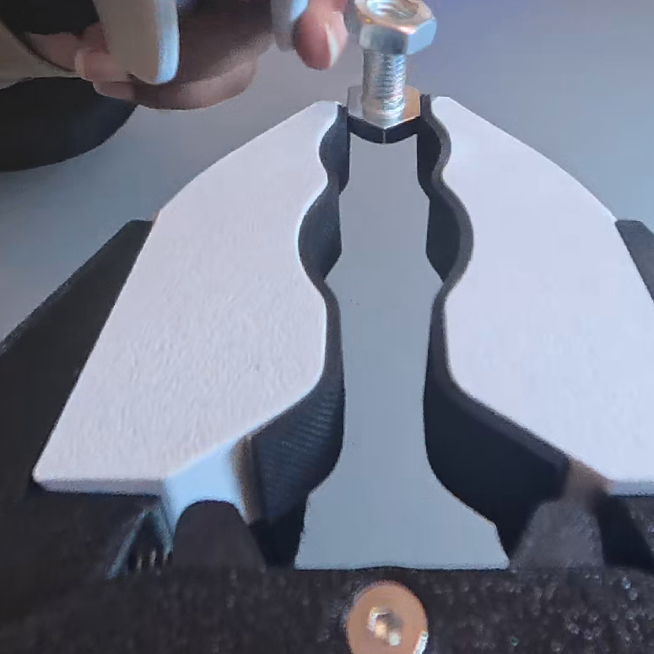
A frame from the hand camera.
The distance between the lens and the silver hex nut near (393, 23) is 104 millimeters.
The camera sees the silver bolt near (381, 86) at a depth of 113 millimeters.
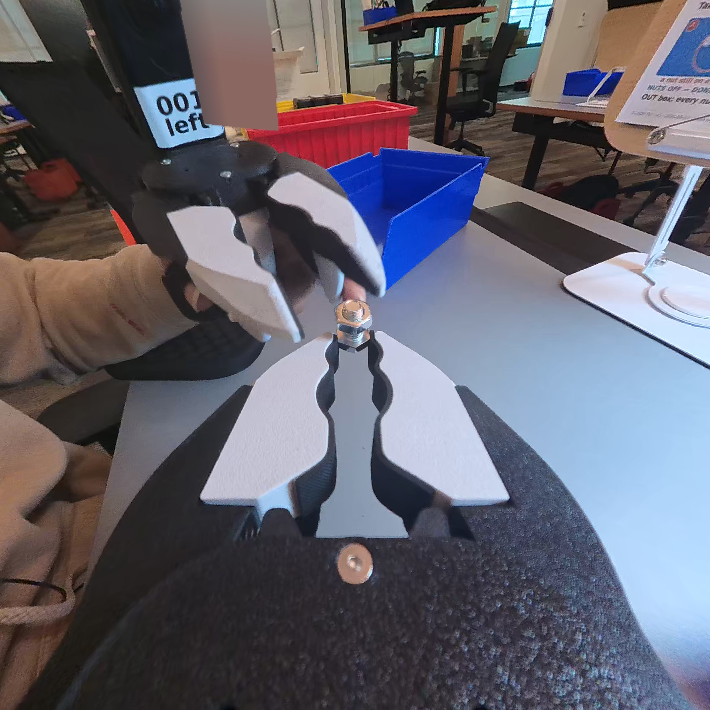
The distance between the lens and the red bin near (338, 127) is 710 millimeters.
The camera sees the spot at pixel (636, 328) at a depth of 323 millimeters.
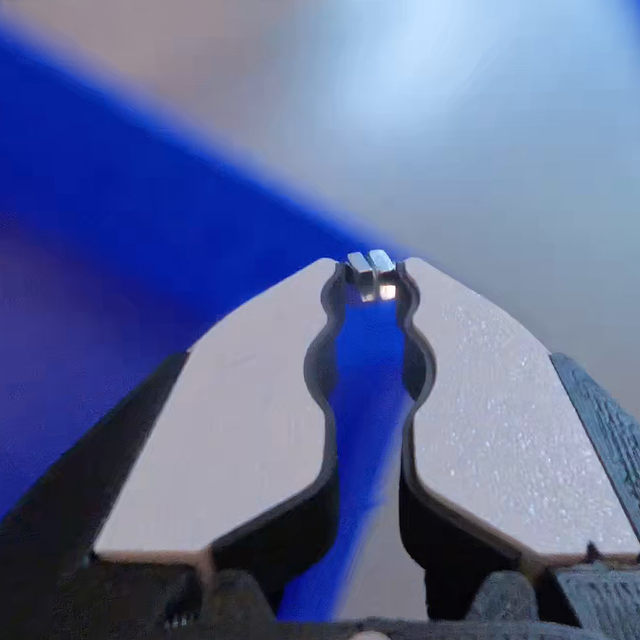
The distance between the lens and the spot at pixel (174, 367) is 96 millimeters.
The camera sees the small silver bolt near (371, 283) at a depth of 133 millimeters.
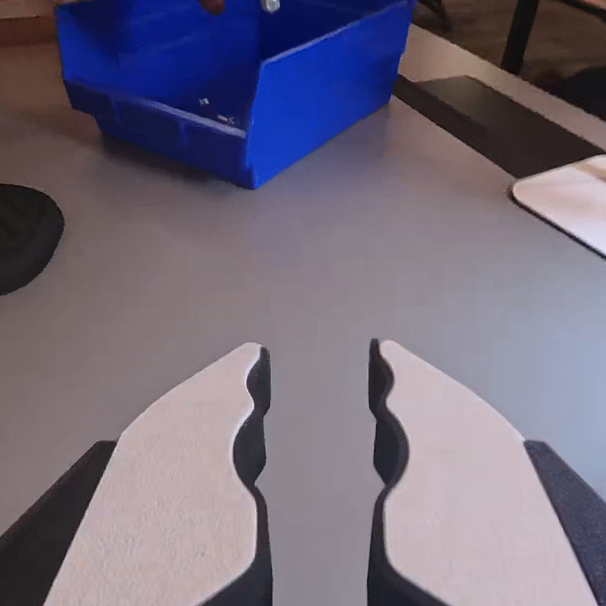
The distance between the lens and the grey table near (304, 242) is 426 millimeters.
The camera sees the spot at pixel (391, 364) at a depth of 115 millimeters.
